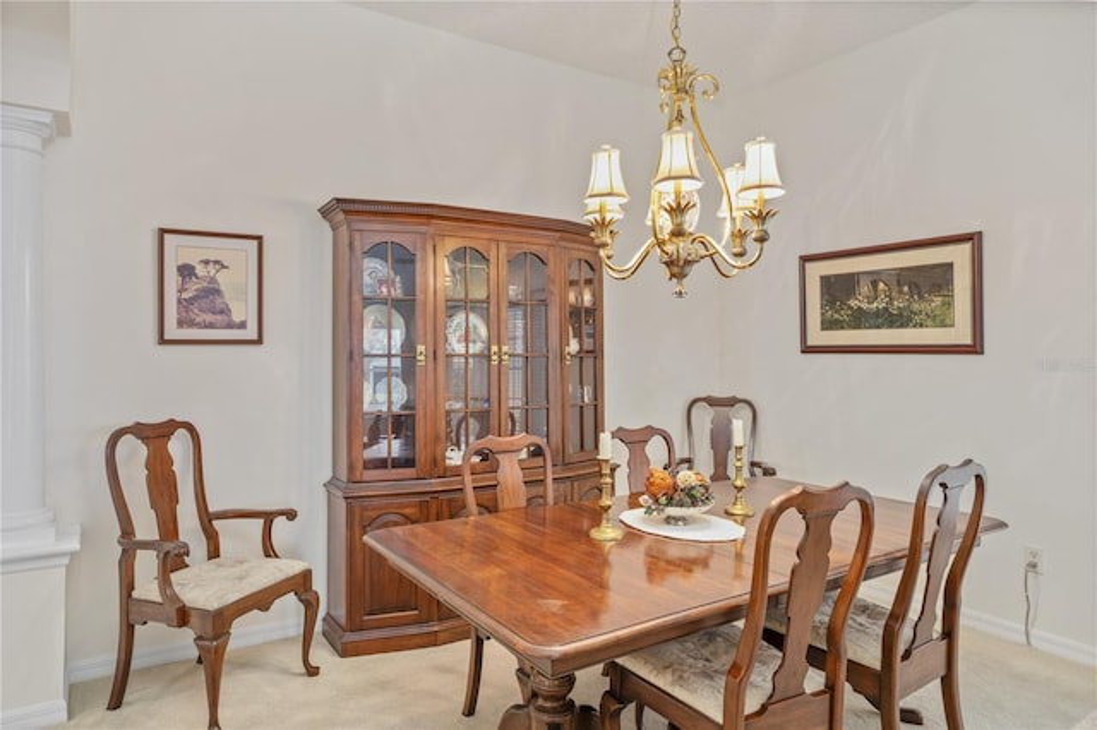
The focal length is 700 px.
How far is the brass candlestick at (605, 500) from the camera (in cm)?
235.4
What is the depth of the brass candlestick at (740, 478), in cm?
263.1
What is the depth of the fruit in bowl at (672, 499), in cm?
239.8
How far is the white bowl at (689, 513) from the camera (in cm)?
241.2
